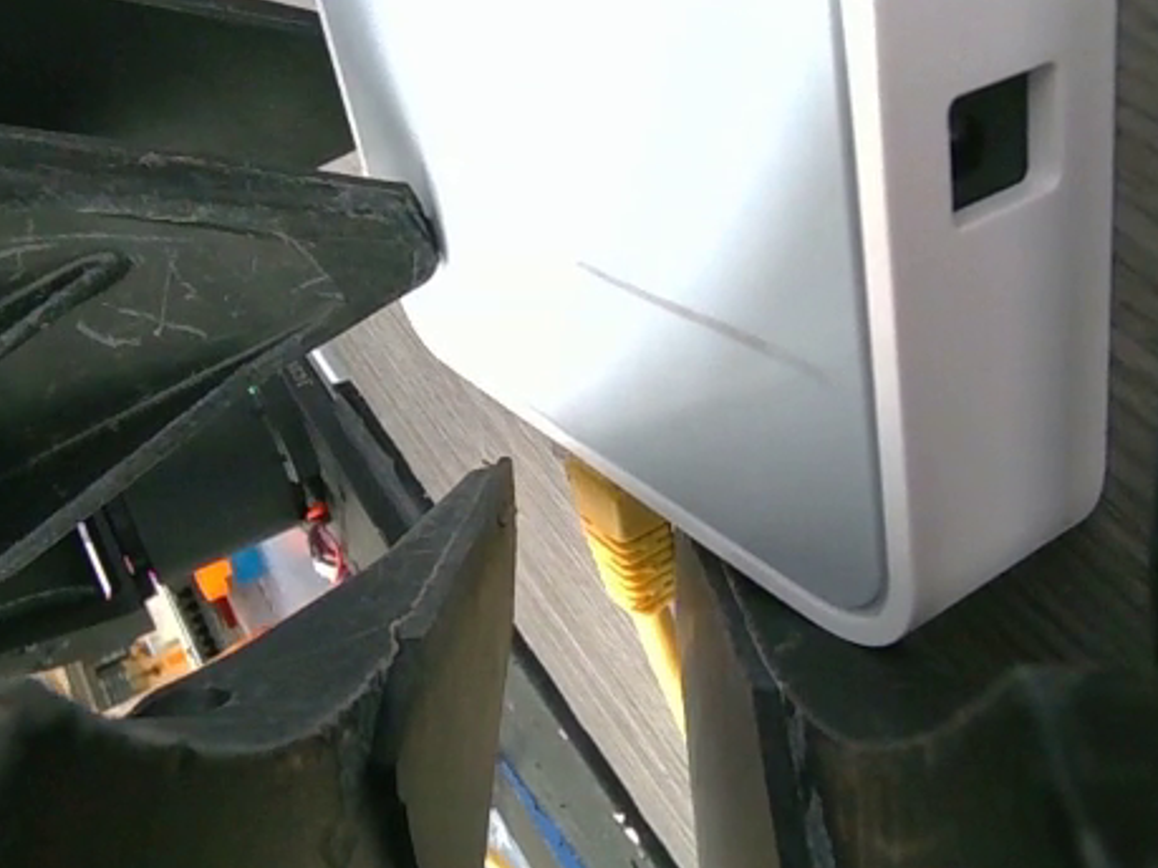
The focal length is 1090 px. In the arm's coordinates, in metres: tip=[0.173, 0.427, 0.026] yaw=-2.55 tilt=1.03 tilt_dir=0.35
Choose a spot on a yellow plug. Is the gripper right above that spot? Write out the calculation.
Yellow plug: pixel (619, 541)
Spot straight below the gripper: (670, 461)
Gap right in the image ≈ 0.016 m, after correcting for the viewing angle (in raw pixels, the point is left of the landing spot)
Gap up in the image ≈ 0.008 m, after correcting for the viewing angle (in raw pixels, the point is below the landing spot)
Image right, in the arm's axes = (cos(yaw), sin(yaw)) = (cos(-2.55), sin(-2.55)) = (-0.830, -0.558)
Image up, in the arm's axes = (-sin(yaw), cos(yaw)) = (0.558, -0.830)
Move = gap right × image right + gap up × image up = 0.016 × (-0.830, -0.558) + 0.008 × (0.558, -0.830) = (-0.009, -0.016) m
Goal = tip + move = (0.173, 0.427) + (-0.009, -0.016) = (0.164, 0.411) m
Length of the move = √((-0.009)² + (-0.016)²) = 0.018 m
Lined up (within 0.02 m)? 0.018 < 0.02, so yes
